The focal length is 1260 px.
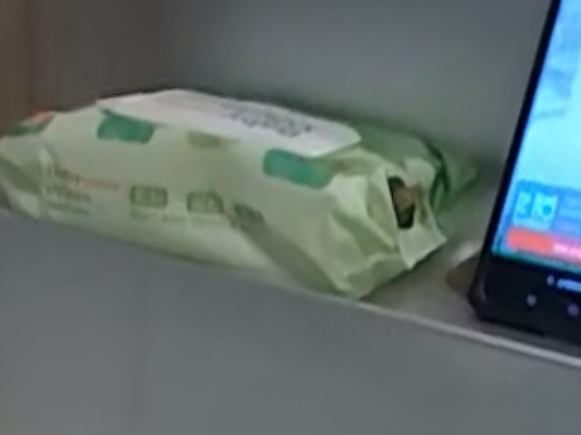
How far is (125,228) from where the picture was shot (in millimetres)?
509

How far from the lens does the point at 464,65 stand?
71.3cm

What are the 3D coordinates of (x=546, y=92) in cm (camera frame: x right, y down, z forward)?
(9.8, -4.8, 49.1)

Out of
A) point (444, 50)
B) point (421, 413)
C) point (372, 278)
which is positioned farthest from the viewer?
point (444, 50)

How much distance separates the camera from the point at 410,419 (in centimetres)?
62.8

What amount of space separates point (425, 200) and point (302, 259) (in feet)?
0.222

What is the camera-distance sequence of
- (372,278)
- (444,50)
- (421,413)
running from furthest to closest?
(444,50) → (421,413) → (372,278)

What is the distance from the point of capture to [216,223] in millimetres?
499

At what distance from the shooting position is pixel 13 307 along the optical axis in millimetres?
643

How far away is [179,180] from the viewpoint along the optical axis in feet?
1.614

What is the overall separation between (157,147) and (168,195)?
0.020 meters

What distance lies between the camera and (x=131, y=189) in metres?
0.498

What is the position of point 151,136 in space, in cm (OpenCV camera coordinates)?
(-5.6, -3.2, 50.3)

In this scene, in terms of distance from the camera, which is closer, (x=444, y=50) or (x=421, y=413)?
(x=421, y=413)

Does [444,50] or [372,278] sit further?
[444,50]

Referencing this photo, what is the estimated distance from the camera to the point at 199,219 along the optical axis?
1.631 ft

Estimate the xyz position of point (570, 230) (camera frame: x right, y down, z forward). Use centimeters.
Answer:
(10.5, 0.5, 47.9)

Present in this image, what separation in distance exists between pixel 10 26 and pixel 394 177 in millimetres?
239

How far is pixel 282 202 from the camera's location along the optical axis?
473 millimetres

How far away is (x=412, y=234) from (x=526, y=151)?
0.054m

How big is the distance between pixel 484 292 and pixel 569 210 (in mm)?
45
